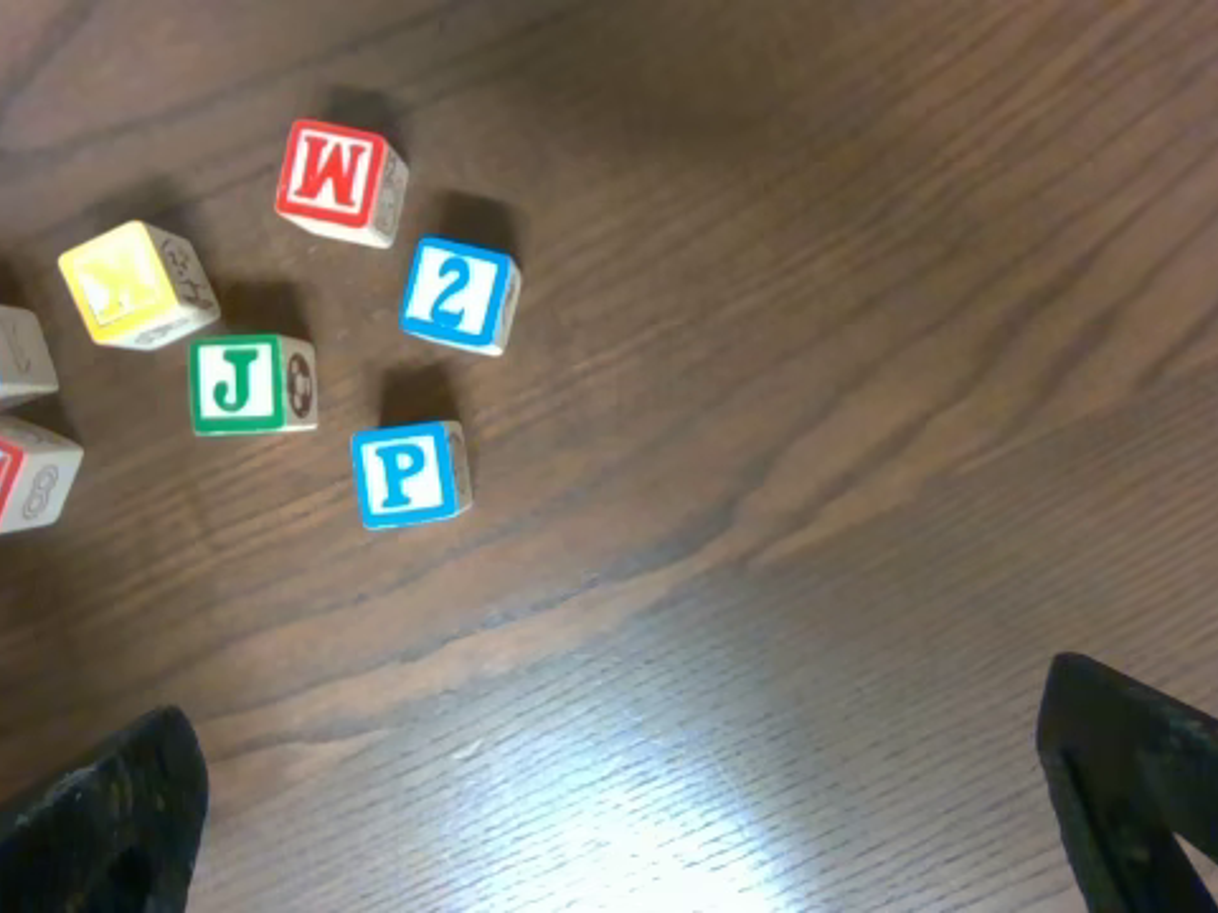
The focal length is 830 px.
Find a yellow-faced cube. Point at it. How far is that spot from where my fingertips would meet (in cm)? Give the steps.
Where the fingertips would meet: pixel (592, 754), depth ≈ 9.5 cm
Yellow-faced cube: pixel (135, 277), depth ≈ 25.5 cm
Ahead = object depth - fingertip depth = 25.5 - 9.5 = 16.0 cm
Right of the fingertips ≈ -14.3 cm
Down from the fingertips ≈ -8.9 cm
Straight-line distance = sqrt(ahead^2 + right^2 + down^2) = sqrt(16.0^2 + (-14.3)^2 + (-8.9)^2) = 23.2 cm
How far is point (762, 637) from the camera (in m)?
0.285
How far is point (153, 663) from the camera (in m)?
0.291
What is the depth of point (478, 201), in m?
0.282
